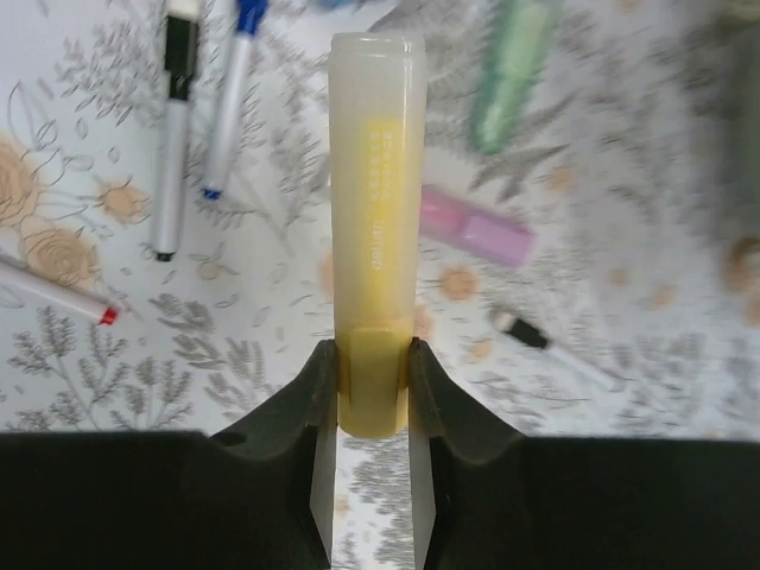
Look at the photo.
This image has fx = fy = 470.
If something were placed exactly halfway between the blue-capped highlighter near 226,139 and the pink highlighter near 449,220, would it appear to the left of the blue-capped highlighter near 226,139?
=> no
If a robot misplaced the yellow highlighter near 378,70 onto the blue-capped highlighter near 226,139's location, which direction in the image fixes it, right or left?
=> right
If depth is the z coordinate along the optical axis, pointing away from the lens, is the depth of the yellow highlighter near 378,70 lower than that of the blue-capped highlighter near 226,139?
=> yes
